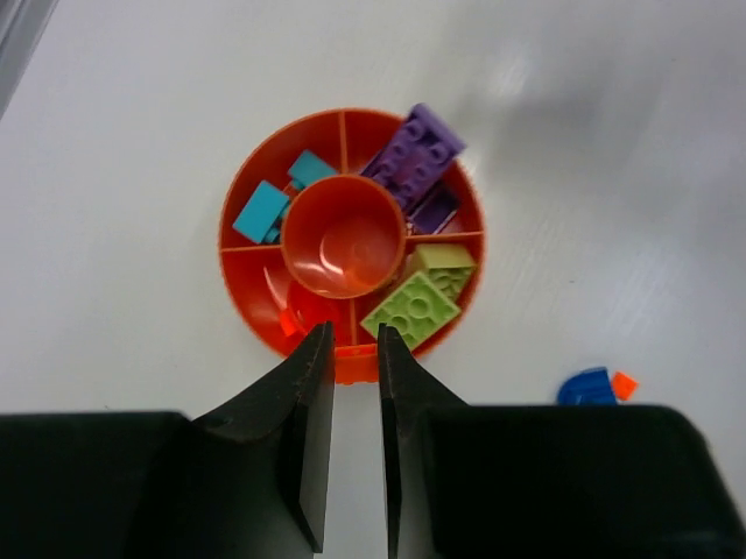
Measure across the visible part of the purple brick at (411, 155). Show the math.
Physical size ≈ 3.1 cm
Edge pixels: (391, 139), (439, 177)
Size in the image = √((439 - 391)² + (177 - 139)²) = 61 px
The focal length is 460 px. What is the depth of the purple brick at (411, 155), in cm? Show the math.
Distance from the camera = focal length × physical size / size in the image = 460 × 3.1 / 61 = 23.4 cm
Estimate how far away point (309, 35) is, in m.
0.351
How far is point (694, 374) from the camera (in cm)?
32.4
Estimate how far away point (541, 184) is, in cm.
33.6
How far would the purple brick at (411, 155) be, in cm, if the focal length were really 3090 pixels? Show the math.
Distance from the camera = focal length × physical size / size in the image = 3090 × 3.1 / 61 = 157.0 cm
